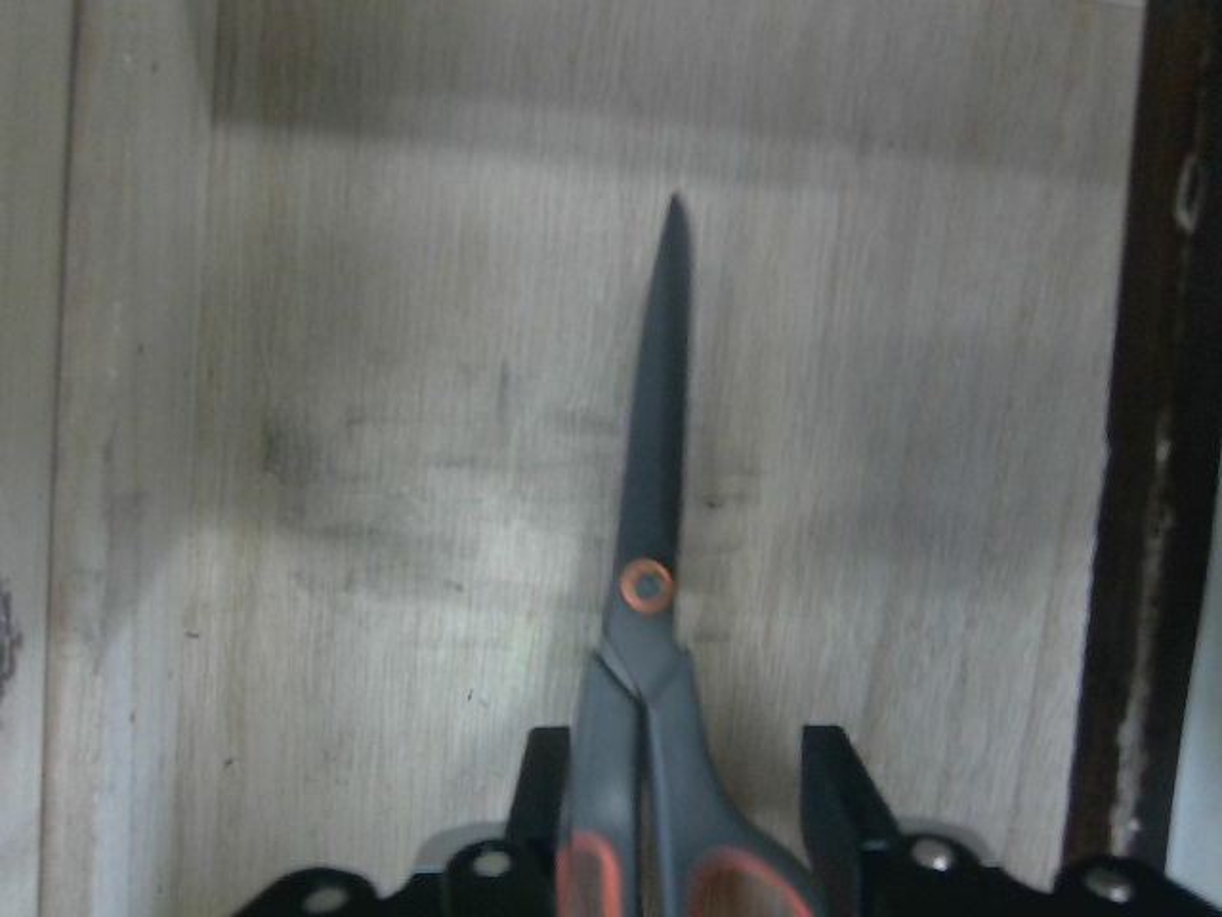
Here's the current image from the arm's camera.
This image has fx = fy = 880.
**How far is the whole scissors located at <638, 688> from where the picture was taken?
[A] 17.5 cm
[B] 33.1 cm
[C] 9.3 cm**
A

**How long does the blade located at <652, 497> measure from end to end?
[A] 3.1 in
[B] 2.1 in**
A

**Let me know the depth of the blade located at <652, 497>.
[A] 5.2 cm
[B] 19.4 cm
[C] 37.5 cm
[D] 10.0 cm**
B

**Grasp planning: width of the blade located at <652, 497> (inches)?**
0.4 in

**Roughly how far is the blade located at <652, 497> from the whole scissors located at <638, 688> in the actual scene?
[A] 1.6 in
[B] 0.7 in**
A

